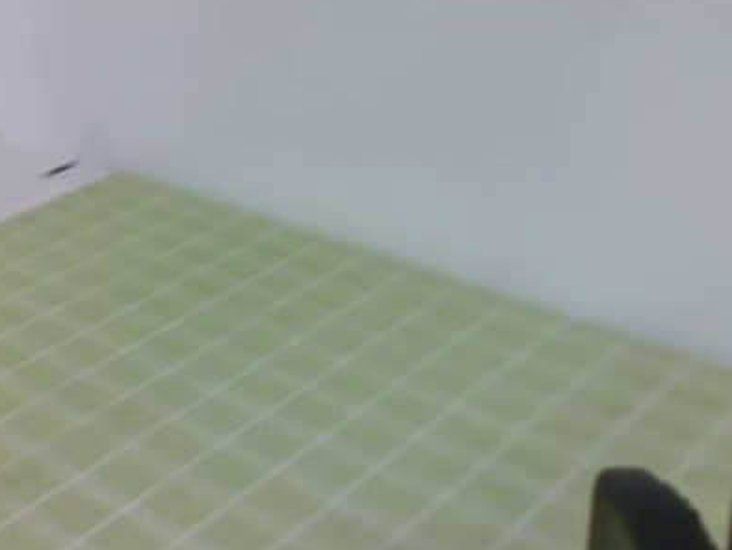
Can you measure the spot at pixel (x=303, y=391) to the spot at pixel (x=444, y=419)? Use m. Tell me briefly. The distance is about 0.099 meters.
Less than 0.4 meters between the lens and the spot at pixel (x=647, y=329)? (yes/no) no
which is nearer, the spot at pixel (x=41, y=288) or the spot at pixel (x=303, y=391)
Tell me briefly. That's the spot at pixel (x=303, y=391).
